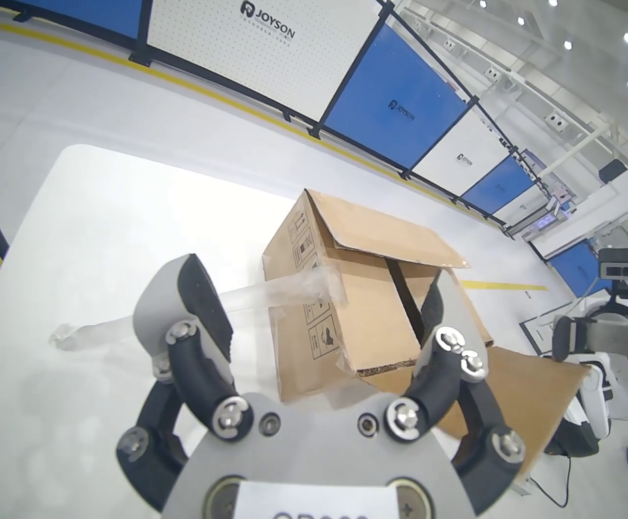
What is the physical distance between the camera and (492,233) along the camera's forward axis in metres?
3.86

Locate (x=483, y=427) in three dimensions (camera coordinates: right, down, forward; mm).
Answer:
(49, 50, 66)

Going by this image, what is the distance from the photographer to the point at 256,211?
479mm

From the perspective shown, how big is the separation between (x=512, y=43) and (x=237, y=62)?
5957 millimetres

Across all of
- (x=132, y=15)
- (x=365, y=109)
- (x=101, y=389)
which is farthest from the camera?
(x=365, y=109)

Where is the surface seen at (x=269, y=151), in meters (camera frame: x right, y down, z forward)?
(-0.385, -0.835, 1.784)

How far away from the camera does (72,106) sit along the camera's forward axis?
1.08 metres

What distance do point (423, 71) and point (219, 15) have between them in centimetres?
168.8

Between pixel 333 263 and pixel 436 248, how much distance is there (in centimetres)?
22.7

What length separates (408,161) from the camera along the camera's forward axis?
2.83 meters

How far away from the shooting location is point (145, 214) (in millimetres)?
349

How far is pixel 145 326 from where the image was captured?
0.252 ft

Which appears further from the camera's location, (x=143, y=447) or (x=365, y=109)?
(x=365, y=109)

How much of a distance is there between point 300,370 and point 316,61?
7.516ft

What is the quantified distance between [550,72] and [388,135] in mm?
4742

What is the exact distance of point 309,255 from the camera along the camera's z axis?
28.0 centimetres

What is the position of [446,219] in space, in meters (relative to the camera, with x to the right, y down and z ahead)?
(1.645, -0.515, 3.007)

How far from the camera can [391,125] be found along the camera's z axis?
2.40 metres

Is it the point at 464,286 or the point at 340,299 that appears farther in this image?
the point at 464,286

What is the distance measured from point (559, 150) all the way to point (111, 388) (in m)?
7.00

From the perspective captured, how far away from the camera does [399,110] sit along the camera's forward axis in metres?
2.28

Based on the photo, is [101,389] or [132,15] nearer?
[101,389]

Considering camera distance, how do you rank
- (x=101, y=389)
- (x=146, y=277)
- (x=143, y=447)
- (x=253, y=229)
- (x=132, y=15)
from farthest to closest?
(x=132, y=15), (x=253, y=229), (x=146, y=277), (x=101, y=389), (x=143, y=447)
